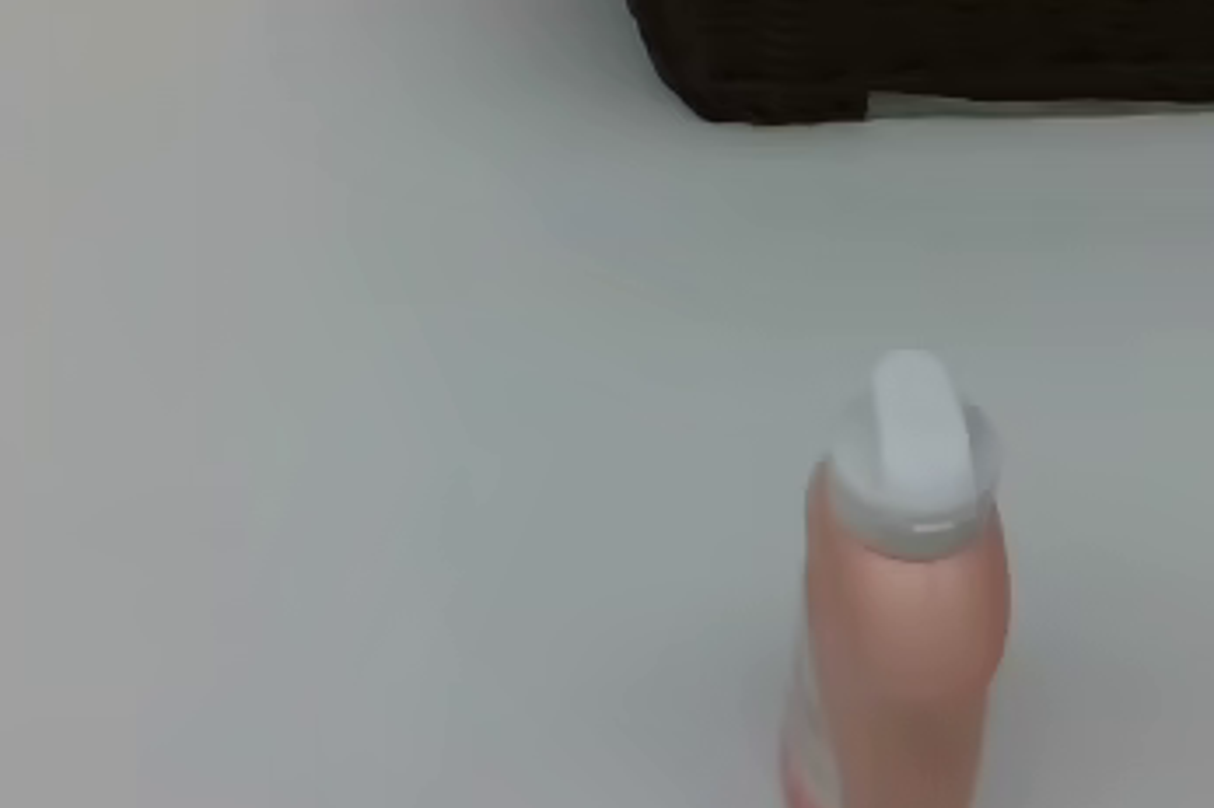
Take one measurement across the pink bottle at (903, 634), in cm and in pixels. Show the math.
Real size ≈ 3.3 cm
Edges: (806, 624), (1001, 644)
Size in pixels = √((1001 − 806)² + (644 − 624)²) = 196 px
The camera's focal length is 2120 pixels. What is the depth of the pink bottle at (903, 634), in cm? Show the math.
Distance = focal length × real size / size in pixels = 2120 × 3.3 / 196 = 35.7 cm
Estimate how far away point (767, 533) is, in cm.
45.8
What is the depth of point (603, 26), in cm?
56.1
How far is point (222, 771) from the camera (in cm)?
41.8
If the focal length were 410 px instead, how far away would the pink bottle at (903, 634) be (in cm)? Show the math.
Distance = focal length × real size / size in pixels = 410 × 3.3 / 196 = 6.9 cm
